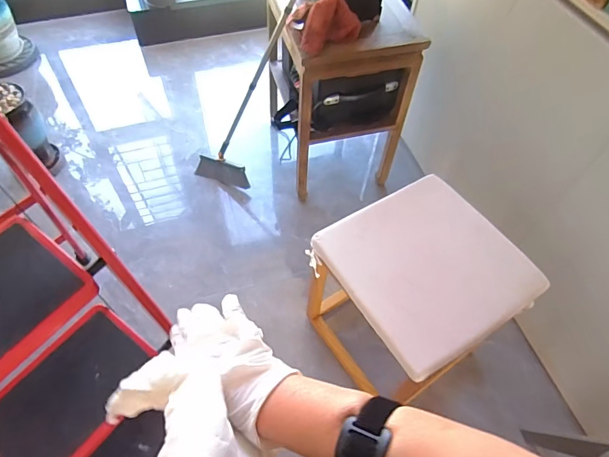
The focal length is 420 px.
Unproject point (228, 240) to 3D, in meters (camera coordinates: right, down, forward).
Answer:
(-0.285, 0.047, 1.547)

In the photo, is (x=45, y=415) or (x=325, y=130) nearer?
(x=45, y=415)

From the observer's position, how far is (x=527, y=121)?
4.054 feet

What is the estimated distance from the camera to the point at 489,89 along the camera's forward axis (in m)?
1.310

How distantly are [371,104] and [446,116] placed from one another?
33.0cm

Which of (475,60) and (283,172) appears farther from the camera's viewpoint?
(283,172)

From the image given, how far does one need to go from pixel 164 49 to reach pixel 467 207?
5.770ft

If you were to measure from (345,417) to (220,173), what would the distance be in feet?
4.569

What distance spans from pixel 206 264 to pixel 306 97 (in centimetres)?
66.8

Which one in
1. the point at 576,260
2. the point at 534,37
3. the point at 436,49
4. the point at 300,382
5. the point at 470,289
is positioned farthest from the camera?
the point at 436,49

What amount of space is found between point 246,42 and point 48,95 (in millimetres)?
1109

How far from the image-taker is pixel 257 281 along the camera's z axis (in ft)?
4.653

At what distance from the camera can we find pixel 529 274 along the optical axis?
928 mm

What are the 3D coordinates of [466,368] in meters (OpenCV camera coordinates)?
(0.496, 0.429, 1.308)

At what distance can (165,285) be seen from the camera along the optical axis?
1.401 metres

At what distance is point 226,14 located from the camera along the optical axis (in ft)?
7.208

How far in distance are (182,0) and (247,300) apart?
1.618 m

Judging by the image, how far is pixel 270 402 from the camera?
335 millimetres

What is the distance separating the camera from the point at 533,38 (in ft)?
3.572

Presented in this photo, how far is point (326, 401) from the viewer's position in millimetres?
326

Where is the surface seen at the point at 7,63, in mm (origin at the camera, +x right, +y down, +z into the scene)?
(-1490, -826, 2012)

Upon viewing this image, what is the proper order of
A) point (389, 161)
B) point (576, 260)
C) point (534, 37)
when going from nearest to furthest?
1. point (534, 37)
2. point (576, 260)
3. point (389, 161)

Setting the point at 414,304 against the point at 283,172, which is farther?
the point at 283,172
